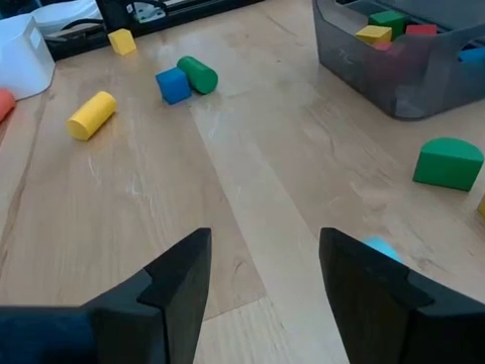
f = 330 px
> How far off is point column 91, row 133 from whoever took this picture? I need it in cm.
About 36.6cm from the camera.
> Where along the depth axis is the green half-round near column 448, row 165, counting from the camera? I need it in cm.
Maybe 23.3cm.
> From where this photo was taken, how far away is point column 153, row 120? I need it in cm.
The camera is 38.3cm from point column 153, row 120.
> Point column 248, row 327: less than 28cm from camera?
Yes.
